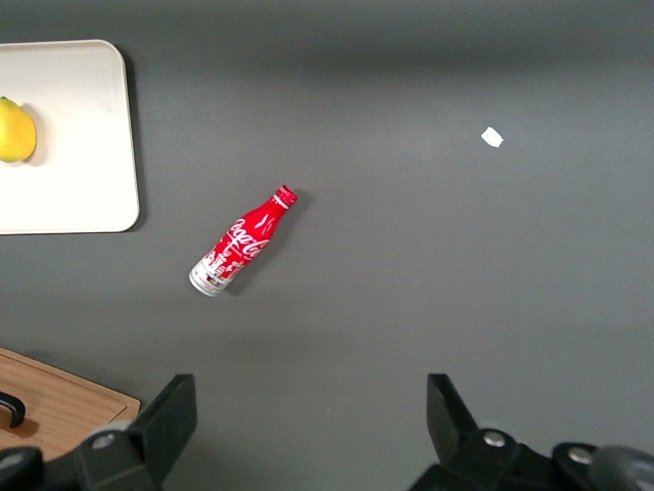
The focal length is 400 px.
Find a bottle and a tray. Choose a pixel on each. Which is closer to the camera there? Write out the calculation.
Bottle: pixel (248, 235), depth ≈ 51.4 cm
Tray: pixel (76, 184), depth ≈ 57.8 cm
Compare the depths: 51.4 < 57.8
Closer: bottle
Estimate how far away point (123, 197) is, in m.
0.579
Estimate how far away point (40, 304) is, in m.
0.605
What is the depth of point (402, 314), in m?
0.587
